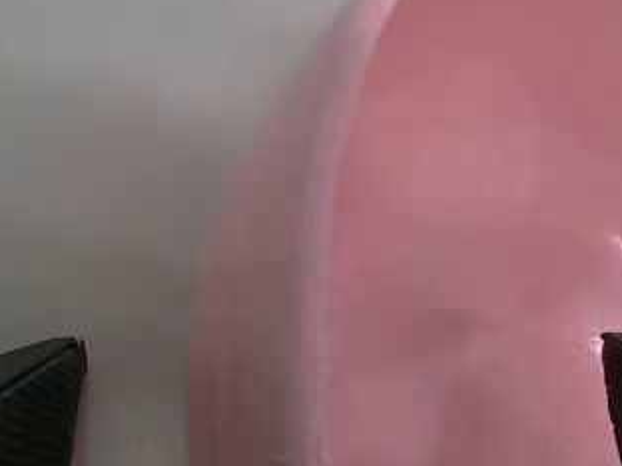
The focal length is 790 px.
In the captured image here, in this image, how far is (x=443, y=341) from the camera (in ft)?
0.458

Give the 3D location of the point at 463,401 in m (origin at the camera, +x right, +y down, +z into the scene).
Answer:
(0.027, 0.030, 0.140)

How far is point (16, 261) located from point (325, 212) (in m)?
0.054

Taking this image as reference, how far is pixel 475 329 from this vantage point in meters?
0.145

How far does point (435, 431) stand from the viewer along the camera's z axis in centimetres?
13.5

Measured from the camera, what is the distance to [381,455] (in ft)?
0.416

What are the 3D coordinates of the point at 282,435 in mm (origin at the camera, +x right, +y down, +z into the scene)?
(-3, 18, 69)

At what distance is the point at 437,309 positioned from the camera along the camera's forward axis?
0.459ft

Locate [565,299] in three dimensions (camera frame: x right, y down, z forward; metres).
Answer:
(0.050, 0.013, 0.157)

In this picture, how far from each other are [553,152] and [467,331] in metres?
0.040

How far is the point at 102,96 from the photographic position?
11.9 cm

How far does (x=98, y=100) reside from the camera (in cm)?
11.9

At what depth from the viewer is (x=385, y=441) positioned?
0.128 meters

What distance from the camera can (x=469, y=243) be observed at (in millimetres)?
146
